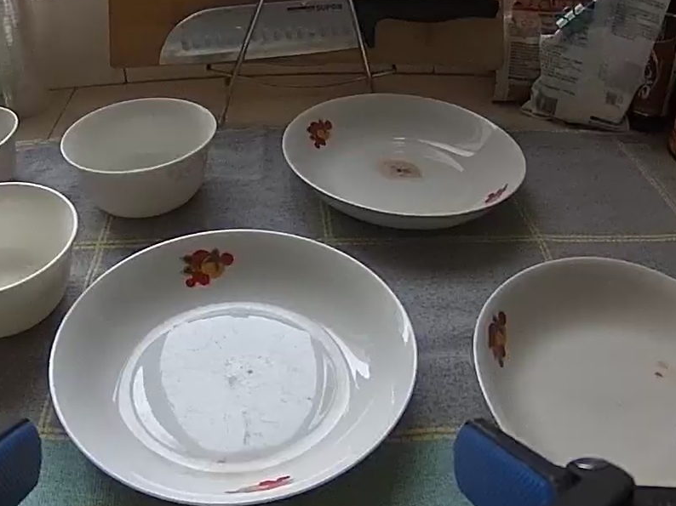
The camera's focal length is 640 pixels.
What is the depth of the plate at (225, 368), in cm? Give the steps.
Real span ~ 17.8 cm
Edge pixels: (49, 367), (415, 367)
Span in pixels = 415 - 49 = 366 px
Depth = focal length * real span / span in pixels = 640 * 17.8 / 366 = 31.1 cm
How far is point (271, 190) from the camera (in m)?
0.466
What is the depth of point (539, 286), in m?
0.337
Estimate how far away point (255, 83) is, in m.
0.617
